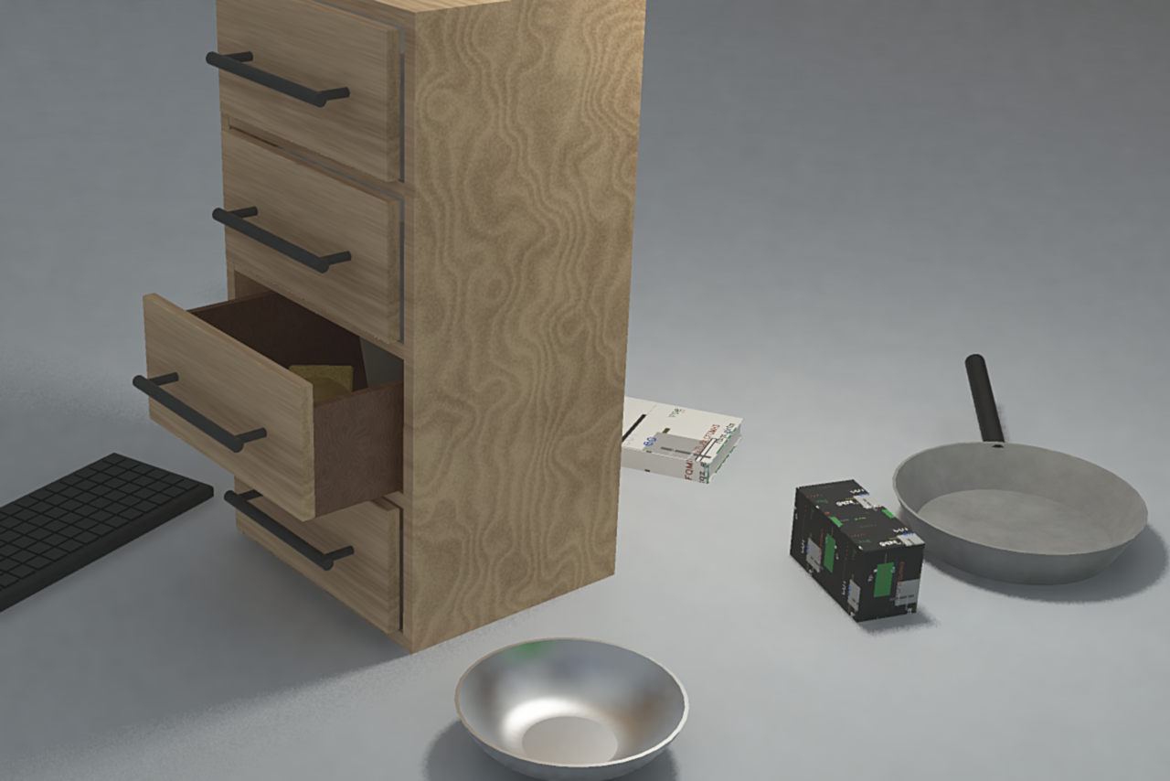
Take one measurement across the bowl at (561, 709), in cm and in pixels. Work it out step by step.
Physical size ≈ 17.6 cm
Opposite edges: (456, 709), (687, 709)
Size in pixels = 687 - 456 = 231 px
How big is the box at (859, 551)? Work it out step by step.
Physical size ≈ 15.5 cm
Opposite edges: (796, 488), (916, 608)
Size in pixels = sqrt((916 - 796)^2 + (608 - 488)^2) = 170 px
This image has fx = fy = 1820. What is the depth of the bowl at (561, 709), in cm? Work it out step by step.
Depth = focal length * physical size / size in pixels = 1820 * 17.6 / 231 = 138.7 cm
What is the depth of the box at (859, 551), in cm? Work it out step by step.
Depth = focal length * physical size / size in pixels = 1820 * 15.5 / 170 = 165.9 cm
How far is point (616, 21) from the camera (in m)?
1.44
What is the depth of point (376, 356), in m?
1.55
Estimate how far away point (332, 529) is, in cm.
155.0
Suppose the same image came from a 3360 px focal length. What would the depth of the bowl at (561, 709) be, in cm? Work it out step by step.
Depth = focal length * physical size / size in pixels = 3360 * 17.6 / 231 = 256.0 cm
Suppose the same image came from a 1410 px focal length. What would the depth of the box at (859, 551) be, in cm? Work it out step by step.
Depth = focal length * physical size / size in pixels = 1410 * 15.5 / 170 = 128.6 cm
